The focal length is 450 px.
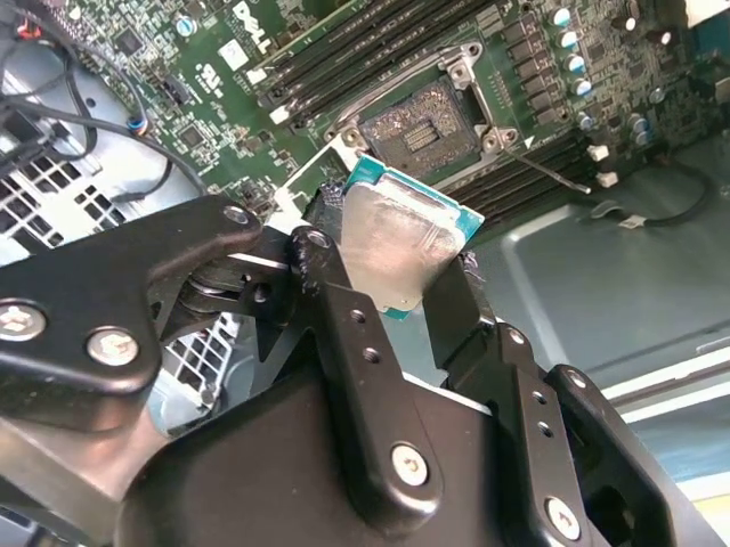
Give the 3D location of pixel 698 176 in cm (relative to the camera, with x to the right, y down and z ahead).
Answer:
(19.1, -5.4, 25.4)

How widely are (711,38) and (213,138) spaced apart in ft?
0.921

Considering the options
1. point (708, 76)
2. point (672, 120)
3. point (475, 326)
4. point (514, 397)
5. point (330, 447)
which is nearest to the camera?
point (330, 447)

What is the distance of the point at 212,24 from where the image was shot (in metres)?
0.242

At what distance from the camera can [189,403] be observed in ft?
0.994

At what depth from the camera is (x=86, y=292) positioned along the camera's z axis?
0.215ft

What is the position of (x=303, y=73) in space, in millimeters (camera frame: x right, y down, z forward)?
(-33, -110, 251)

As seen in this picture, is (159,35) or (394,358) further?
(159,35)

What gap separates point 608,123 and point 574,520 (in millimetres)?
265

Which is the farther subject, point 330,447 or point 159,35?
point 159,35

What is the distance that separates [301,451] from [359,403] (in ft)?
0.035

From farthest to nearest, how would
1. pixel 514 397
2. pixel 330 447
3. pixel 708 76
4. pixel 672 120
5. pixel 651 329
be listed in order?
1. pixel 672 120
2. pixel 708 76
3. pixel 651 329
4. pixel 514 397
5. pixel 330 447

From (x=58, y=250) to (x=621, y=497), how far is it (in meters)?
0.113

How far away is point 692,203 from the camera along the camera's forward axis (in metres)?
0.245

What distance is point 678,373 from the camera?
0.180 m

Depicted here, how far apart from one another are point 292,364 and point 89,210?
265mm

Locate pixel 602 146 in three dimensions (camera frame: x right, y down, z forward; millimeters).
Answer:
(139, -73, 261)

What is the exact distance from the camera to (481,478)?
2.94 inches

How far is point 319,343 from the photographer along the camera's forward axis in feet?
0.273

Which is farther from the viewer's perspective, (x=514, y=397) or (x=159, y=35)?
(x=159, y=35)

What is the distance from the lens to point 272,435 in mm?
63

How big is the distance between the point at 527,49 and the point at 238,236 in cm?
21.5

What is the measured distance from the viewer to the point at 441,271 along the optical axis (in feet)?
0.501
